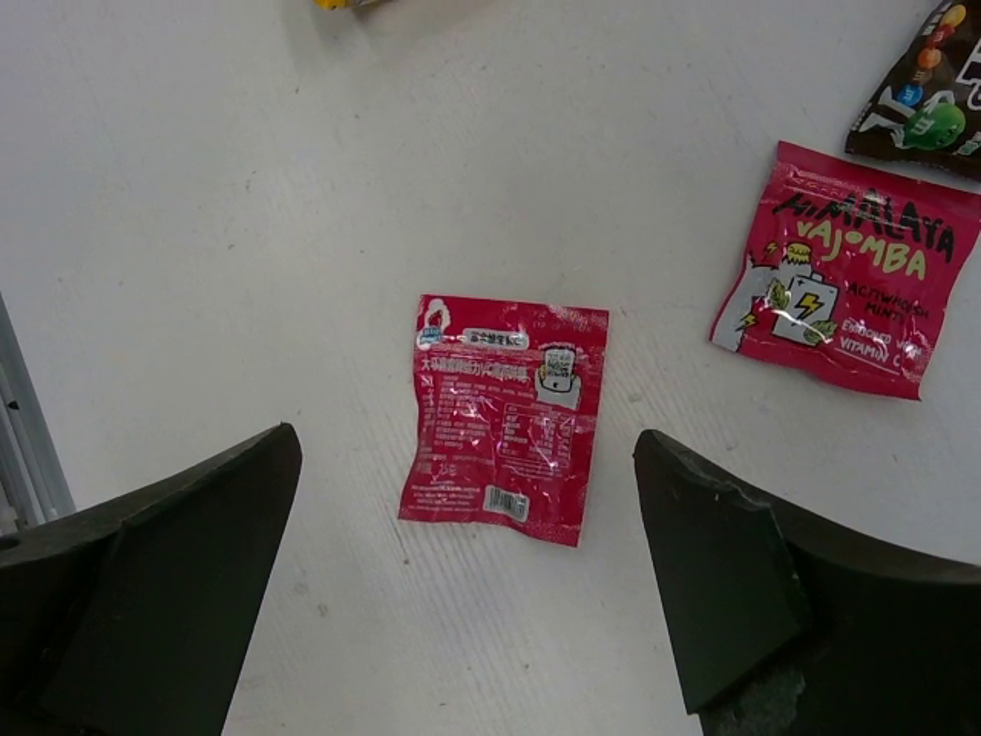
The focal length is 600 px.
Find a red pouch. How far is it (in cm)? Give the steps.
Position in the image: (506, 416)
Endpoints: (492, 523), (515, 302)
Size in the image = sqrt((515 - 492)**2 + (523 - 302)**2) = 222 px
True size ~ 10.3 cm
Depth = focal length * true size / size in the image = 600 * 10.3 / 222 = 27.8 cm
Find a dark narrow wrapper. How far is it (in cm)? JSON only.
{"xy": [935, 100], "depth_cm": 24.8}
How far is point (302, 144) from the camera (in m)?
0.31
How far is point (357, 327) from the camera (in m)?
0.30
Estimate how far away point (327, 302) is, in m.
0.30
